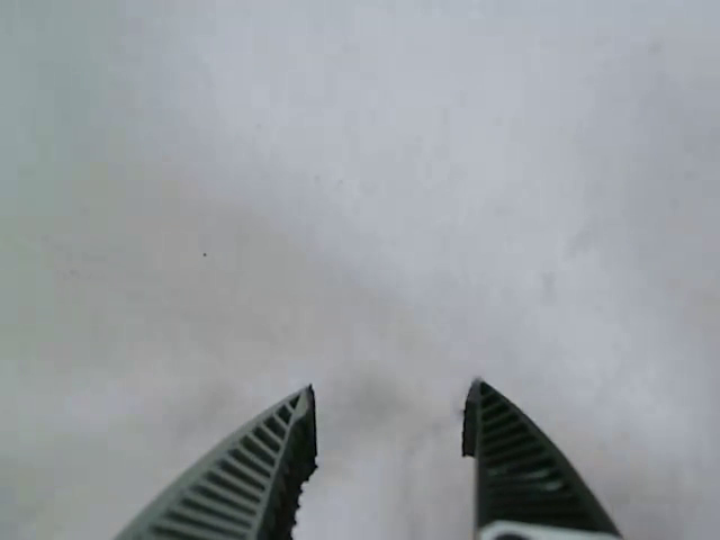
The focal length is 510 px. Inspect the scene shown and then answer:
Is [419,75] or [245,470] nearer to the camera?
[245,470]

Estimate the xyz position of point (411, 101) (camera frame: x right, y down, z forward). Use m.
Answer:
(0.014, -0.048, 0.142)

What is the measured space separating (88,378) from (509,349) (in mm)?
118

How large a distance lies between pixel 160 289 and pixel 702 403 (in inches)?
6.32

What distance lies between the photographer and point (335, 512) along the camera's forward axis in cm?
14.7

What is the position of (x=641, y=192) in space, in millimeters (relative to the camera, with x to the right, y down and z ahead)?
(80, -23, 146)

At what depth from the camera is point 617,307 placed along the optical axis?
147 mm

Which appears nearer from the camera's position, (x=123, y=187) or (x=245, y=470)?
(x=245, y=470)

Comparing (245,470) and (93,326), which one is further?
(93,326)

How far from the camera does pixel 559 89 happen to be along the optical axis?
14.4 cm

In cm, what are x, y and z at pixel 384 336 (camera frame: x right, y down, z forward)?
(0.7, 1.8, 14.4)

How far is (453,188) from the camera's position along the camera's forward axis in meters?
0.143

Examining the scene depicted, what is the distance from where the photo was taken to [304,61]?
13.9cm

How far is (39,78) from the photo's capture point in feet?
0.446

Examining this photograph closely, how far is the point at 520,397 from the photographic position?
0.147 metres

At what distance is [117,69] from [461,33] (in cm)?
9.4

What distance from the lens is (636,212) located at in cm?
14.6

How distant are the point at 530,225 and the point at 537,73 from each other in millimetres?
43

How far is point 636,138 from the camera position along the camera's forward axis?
14.6cm

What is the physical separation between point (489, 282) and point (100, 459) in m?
0.120

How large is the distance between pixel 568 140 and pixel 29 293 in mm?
155
